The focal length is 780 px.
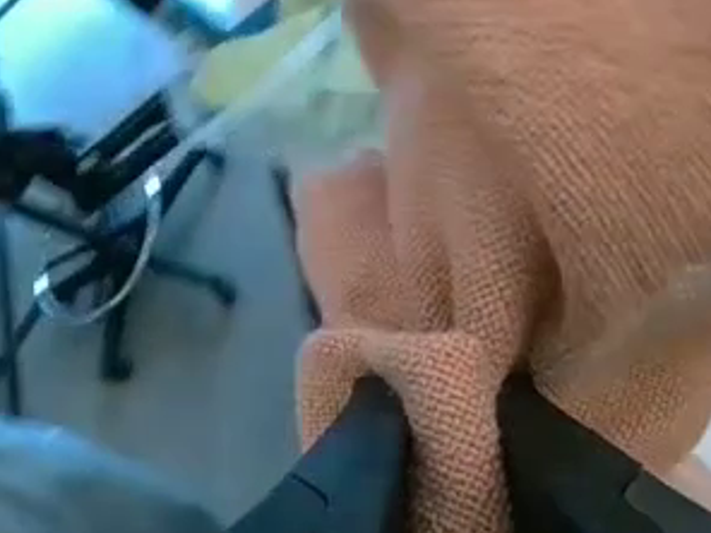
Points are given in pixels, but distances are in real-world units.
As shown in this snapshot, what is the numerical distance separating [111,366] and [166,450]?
0.32 m

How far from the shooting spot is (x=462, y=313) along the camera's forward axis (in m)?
0.10

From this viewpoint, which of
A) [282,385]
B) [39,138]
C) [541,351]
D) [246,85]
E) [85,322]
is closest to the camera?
[541,351]

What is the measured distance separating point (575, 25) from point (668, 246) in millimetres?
29

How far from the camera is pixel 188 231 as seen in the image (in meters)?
2.22

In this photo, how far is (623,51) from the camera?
9.4 centimetres

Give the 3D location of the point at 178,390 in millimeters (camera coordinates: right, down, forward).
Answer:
(-461, 325, 2051)

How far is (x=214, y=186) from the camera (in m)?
2.22

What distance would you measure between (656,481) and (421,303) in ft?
0.13

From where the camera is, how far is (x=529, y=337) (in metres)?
0.10

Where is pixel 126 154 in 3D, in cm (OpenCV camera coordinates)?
(-27.5, -13.4, 94.4)

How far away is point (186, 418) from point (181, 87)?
1438 mm

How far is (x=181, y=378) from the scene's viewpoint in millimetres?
2058

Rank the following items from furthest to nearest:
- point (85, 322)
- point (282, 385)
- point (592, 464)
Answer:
point (85, 322), point (282, 385), point (592, 464)

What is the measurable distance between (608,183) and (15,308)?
8.964 feet

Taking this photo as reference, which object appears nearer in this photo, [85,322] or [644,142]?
[644,142]

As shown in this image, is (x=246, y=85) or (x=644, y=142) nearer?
(x=644, y=142)

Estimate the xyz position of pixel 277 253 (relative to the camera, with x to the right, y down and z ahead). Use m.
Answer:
(-0.200, -0.034, 2.021)

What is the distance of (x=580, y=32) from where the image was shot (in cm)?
9.3

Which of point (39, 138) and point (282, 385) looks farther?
point (282, 385)

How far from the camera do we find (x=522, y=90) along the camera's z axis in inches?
3.62

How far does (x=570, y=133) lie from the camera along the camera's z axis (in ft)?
0.30

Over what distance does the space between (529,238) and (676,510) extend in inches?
1.50
